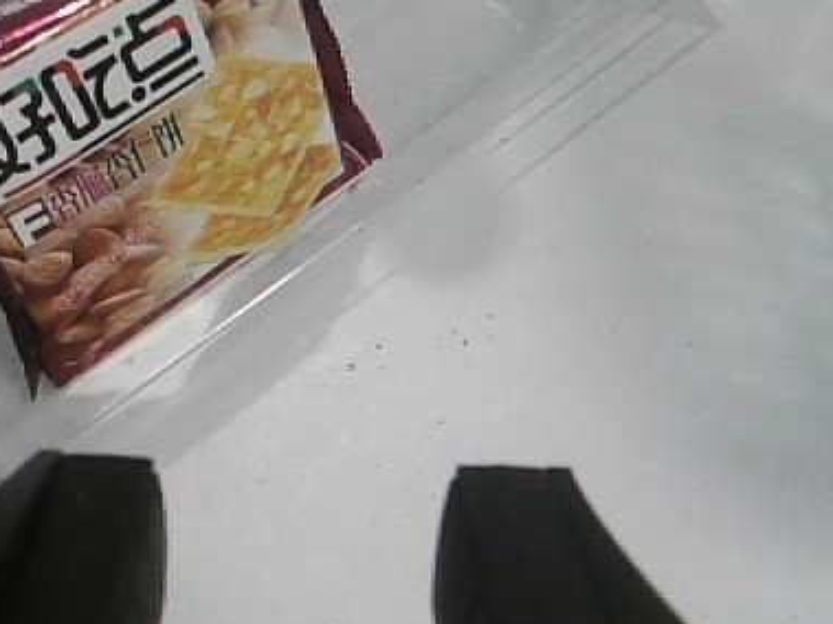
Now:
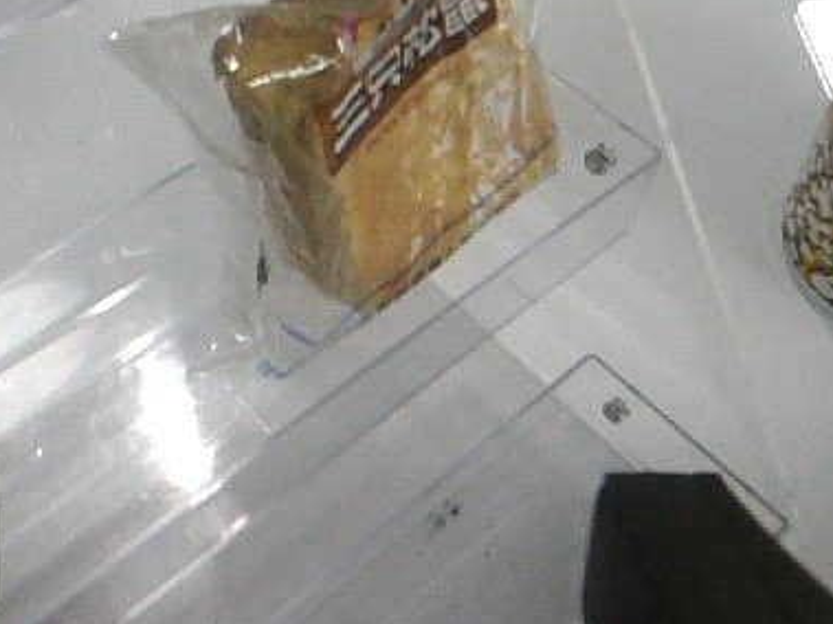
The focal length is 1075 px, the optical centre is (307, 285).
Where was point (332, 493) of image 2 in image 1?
out of view
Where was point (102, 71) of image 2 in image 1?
out of view
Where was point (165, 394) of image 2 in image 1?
out of view
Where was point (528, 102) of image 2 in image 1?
out of view
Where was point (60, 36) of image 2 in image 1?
out of view
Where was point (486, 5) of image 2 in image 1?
out of view
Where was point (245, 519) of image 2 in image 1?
out of view
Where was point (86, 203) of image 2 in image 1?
out of view
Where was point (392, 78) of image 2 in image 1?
out of view
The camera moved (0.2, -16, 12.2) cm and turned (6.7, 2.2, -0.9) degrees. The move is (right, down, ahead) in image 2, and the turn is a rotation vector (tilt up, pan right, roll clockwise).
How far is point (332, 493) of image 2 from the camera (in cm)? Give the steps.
Same point in image 1: out of view, so can't triangulate
Depth ~ 36.6 cm
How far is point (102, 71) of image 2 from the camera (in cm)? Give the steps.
Same point in image 1: out of view, so can't triangulate
Depth ~ 48.8 cm
